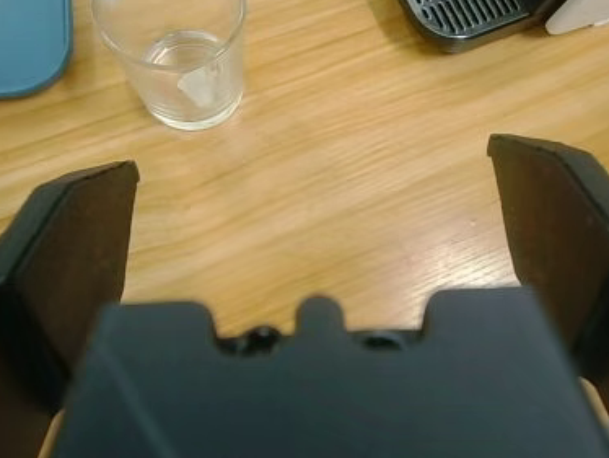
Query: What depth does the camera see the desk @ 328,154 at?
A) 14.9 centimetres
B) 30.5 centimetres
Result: B) 30.5 centimetres
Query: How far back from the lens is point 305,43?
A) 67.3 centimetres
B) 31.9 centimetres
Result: B) 31.9 centimetres
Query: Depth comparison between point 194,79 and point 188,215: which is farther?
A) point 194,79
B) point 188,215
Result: B) point 188,215
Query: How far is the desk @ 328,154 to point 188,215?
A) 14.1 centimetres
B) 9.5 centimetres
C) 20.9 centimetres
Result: B) 9.5 centimetres
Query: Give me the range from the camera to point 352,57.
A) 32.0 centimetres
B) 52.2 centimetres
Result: A) 32.0 centimetres
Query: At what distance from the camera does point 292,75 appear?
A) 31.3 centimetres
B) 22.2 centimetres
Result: A) 31.3 centimetres
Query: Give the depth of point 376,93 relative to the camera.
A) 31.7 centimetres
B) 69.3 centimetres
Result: A) 31.7 centimetres
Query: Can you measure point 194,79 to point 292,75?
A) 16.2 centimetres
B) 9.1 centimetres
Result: B) 9.1 centimetres
